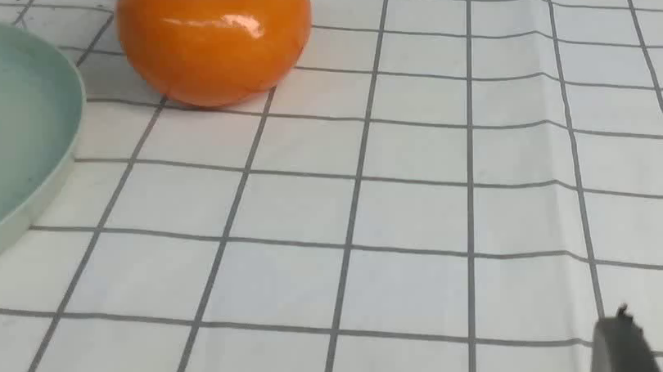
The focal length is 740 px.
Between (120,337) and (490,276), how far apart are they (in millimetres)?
131

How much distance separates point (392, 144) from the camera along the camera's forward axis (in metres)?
0.33

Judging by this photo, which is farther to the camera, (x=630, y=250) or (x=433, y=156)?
(x=433, y=156)

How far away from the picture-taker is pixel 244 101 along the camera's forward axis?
0.35 metres

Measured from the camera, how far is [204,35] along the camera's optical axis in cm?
31.2

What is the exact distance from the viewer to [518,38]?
1.280 feet

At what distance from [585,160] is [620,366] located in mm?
241

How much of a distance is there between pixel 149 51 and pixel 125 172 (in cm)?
5.1

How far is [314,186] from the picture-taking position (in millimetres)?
312

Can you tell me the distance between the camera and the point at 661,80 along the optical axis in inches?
14.12

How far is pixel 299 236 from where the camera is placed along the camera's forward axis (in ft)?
0.95

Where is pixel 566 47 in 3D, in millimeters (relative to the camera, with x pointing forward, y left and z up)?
(383, -124, 73)

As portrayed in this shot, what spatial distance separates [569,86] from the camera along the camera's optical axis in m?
0.36

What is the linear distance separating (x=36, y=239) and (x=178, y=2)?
0.11m

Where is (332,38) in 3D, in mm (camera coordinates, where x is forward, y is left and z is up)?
(397, -1, 79)

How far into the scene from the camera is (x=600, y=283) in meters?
0.27

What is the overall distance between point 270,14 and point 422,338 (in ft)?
0.50

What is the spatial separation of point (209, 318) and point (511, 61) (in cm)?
20.6

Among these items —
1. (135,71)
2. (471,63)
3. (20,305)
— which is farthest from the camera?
(471,63)

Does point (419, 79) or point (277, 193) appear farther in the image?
point (419, 79)

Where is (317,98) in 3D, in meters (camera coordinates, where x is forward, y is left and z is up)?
(0.357, 0.006, 0.042)

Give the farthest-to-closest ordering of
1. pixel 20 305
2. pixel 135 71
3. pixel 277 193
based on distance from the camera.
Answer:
pixel 135 71
pixel 277 193
pixel 20 305

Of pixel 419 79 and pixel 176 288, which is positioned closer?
pixel 176 288
